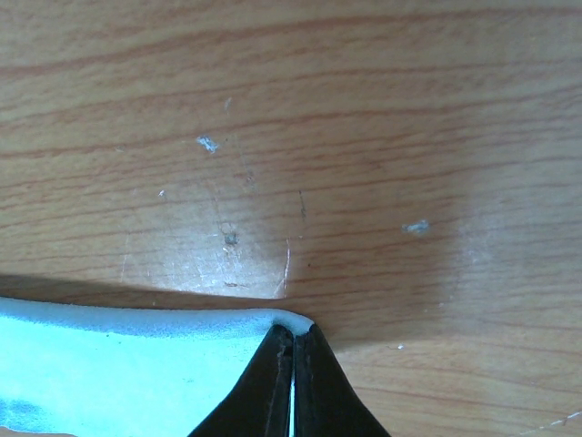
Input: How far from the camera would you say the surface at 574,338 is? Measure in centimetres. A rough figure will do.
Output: 8
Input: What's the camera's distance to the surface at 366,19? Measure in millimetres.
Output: 61
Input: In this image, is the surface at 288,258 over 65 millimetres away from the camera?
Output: yes
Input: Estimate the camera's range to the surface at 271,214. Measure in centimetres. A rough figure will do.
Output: 8
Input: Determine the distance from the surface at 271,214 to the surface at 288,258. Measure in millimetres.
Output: 12
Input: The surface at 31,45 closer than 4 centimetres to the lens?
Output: no
